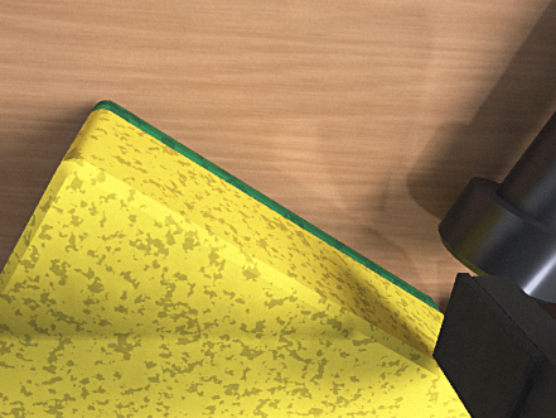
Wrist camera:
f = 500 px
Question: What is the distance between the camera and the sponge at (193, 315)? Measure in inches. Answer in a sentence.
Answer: The photo places the sponge at (193, 315) at a depth of 3.7 inches.

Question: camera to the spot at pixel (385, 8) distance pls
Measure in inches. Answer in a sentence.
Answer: Along the camera's viewing axis, the spot at pixel (385, 8) is 4.5 inches out.

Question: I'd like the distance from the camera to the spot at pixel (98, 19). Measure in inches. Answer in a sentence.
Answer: From where the picture was taken, the spot at pixel (98, 19) is about 4.1 inches away.

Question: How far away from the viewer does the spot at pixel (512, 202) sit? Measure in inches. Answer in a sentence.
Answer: In this image, the depth of the spot at pixel (512, 202) is roughly 4.7 inches.

